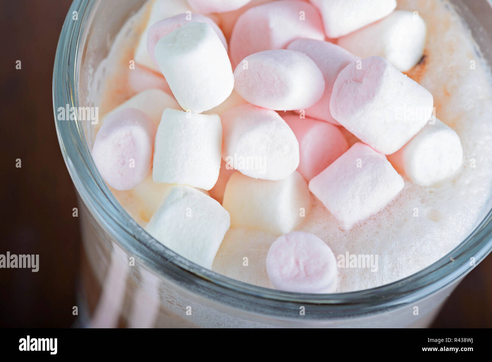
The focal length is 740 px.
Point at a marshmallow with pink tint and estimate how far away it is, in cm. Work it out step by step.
Pixel: (380, 104)
Edge pixels: (335, 80), (423, 126)
Apparent span = sqrt((423 - 335)^2 + (126 - 80)^2) = 99 px
True span ≈ 1.5 cm
Depth = focal length * true span / apparent span = 740 * 1.5 / 99 = 11.2 cm
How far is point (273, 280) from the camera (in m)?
0.10
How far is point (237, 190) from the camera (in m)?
0.11
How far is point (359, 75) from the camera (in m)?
0.11
